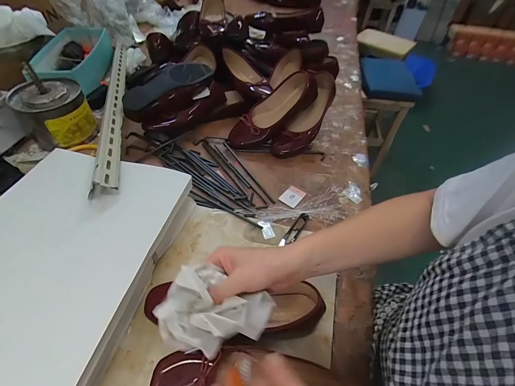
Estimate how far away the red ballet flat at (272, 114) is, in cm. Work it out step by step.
Opposite edges: (232, 146), (314, 76)
Real size ~ 26.0 cm
Size in pixels = sqrt((314 - 232)**2 + (146 - 76)**2) = 108 px
Focal length ~ 280 px
Distance from the camera = focal length * real size / size in pixels = 280 * 26.0 / 108 = 67.4 cm
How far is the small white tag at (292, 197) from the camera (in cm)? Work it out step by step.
Opposite edges: (299, 188), (285, 204)
Real size ~ 4.3 cm
Size in pixels = sqrt((299 - 285)**2 + (204 - 188)**2) = 21 px
Distance from the camera = focal length * real size / size in pixels = 280 * 4.3 / 21 = 57.3 cm
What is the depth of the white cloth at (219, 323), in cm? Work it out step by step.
Opposite edges: (167, 290), (259, 337)
Real size ~ 10.5 cm
Size in pixels = sqrt((259 - 167)**2 + (337 - 290)**2) = 103 px
Distance from the camera = focal length * real size / size in pixels = 280 * 10.5 / 103 = 28.5 cm
